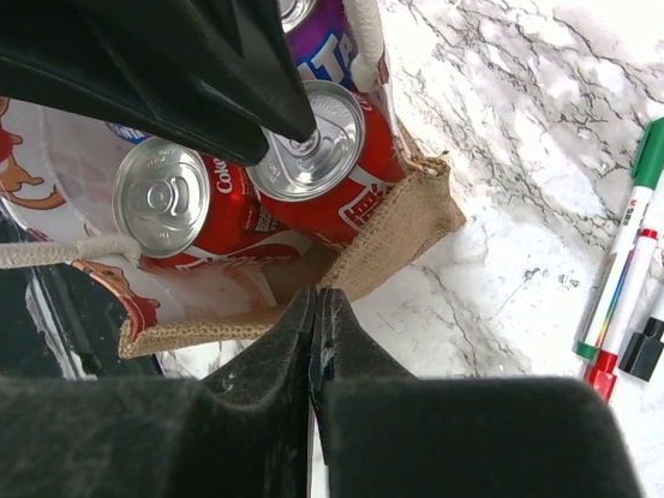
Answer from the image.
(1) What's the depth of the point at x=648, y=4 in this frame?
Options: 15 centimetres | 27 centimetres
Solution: 27 centimetres
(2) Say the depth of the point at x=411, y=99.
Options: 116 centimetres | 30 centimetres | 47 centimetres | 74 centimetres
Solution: 30 centimetres
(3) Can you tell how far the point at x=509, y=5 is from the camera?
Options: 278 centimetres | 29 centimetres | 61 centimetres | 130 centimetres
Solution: 29 centimetres
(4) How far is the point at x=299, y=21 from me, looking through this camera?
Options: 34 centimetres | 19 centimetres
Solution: 19 centimetres
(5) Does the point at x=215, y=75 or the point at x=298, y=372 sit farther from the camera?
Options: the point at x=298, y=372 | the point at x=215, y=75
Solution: the point at x=215, y=75
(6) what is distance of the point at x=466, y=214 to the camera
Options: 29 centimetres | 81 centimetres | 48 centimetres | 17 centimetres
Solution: 29 centimetres
